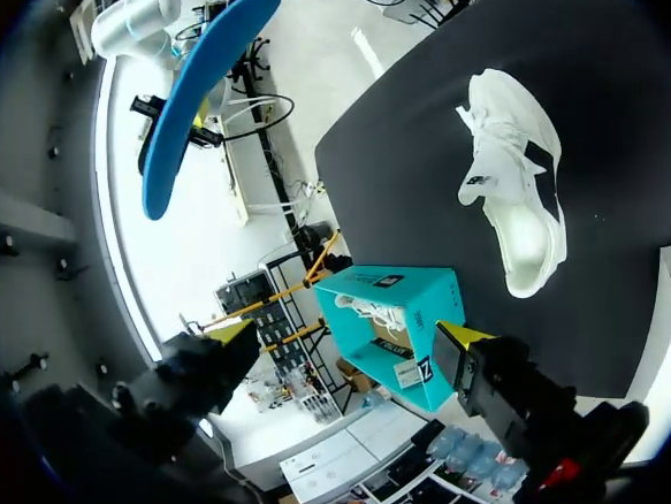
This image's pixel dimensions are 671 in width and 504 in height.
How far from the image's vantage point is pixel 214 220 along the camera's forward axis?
9.436 feet

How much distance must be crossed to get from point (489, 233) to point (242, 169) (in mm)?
3403

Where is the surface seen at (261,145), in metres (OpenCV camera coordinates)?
(-1.117, -1.574, 3.256)

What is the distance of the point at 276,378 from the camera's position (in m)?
3.116

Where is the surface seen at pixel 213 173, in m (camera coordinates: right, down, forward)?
(-1.679, -1.049, 2.885)

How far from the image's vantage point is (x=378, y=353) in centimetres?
71.8

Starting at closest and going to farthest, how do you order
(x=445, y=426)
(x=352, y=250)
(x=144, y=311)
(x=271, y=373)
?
(x=352, y=250), (x=445, y=426), (x=144, y=311), (x=271, y=373)

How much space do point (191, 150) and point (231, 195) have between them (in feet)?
3.136

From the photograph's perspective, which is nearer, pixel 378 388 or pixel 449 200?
pixel 449 200

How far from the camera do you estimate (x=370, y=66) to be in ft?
4.039

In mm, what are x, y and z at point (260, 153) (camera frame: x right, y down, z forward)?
(-1121, -1439, 3255)

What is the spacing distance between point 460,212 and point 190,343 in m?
0.421

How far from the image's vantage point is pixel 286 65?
2.029 m

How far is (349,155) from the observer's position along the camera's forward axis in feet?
1.918

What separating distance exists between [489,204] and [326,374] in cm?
372.4

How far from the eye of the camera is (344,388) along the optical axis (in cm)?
346.0

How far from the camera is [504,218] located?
241 millimetres

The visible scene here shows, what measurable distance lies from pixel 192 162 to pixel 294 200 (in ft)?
5.129

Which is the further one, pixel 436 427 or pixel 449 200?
pixel 436 427

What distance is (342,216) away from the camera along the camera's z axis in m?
0.734

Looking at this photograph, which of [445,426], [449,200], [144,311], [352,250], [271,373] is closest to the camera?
[449,200]

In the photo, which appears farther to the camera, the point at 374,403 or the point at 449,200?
the point at 374,403

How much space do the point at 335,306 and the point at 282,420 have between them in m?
3.558
